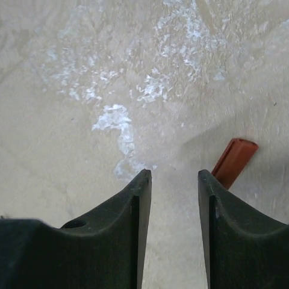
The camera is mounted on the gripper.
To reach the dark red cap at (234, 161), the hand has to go right.
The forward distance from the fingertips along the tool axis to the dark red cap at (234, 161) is 0.6cm.
